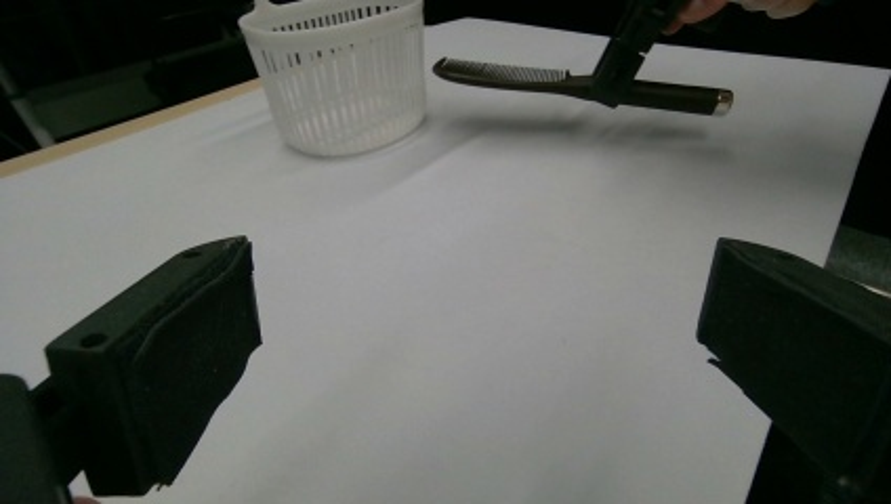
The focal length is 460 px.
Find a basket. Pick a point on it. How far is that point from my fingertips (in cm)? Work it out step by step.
Where the fingertips would meet: pixel (486, 260), depth: about 11.2 cm
Basket: pixel (335, 47), depth: about 29.4 cm
Ahead = object depth - fingertip depth = 29.4 - 11.2 = 18.2 cm
Right of the fingertips: about -8.1 cm
Down from the fingertips: about -13.5 cm
Straight-line distance = sqrt(ahead^2 + right^2 + down^2) = sqrt(18.2^2 + (-8.1)^2 + (-13.5)^2) = 24.1 cm
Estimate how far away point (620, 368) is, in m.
0.194
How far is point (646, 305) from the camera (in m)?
0.221
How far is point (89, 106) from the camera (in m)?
1.383
